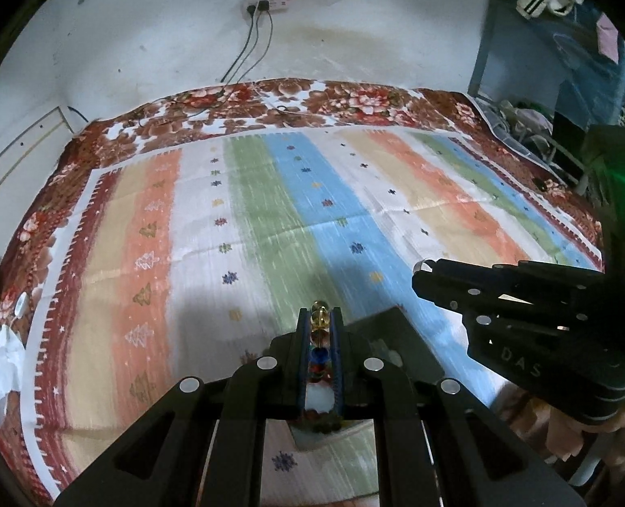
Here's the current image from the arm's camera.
**Question:** Quick one: depth of the spot at pixel (x=361, y=430)? Use centimetres. No need to be exact. Reply in plain English.
**Answer:** 20cm or so.

**Question:** What distance separates the spot at pixel (x=508, y=234) from the camera? Use centimetres. No need to be exact. Reply in plain English.
**Answer:** 44cm, roughly.

**Question:** What depth would a depth sensor at the camera report for the spot at pixel (x=457, y=388)? Use centimetres. No need to be exact. Reply in plain English.
**Answer:** That's 6cm.

**Question:** Depth to the spot at pixel (x=467, y=159), please. Use centimetres. No need to be exact. Reply in plain English.
**Answer:** Close to 71cm.

**Question:** Can you tell me which is farther away, the spot at pixel (x=146, y=144) or the spot at pixel (x=441, y=349)? Reply in plain English.
**Answer:** The spot at pixel (x=146, y=144) is more distant.

